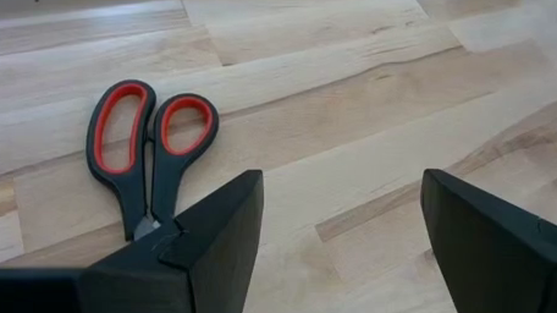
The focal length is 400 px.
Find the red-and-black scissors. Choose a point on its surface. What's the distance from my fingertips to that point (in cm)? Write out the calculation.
Where the fingertips would meet: pixel (346, 184), depth ≈ 11.0 cm
Red-and-black scissors: pixel (123, 180), depth ≈ 22.1 cm
Ahead = object depth - fingertip depth = 22.1 - 11.0 = 11.1 cm
Right of the fingertips ≈ -11.4 cm
Down from the fingertips ≈ 1.8 cm
Straight-line distance = sqrt(ahead^2 + right^2 + down^2) = sqrt(11.1^2 + (-11.4)^2 + 1.8^2) = 16.0 cm
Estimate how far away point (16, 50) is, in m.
0.255
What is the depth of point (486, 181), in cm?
30.6
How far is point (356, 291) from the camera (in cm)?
23.3
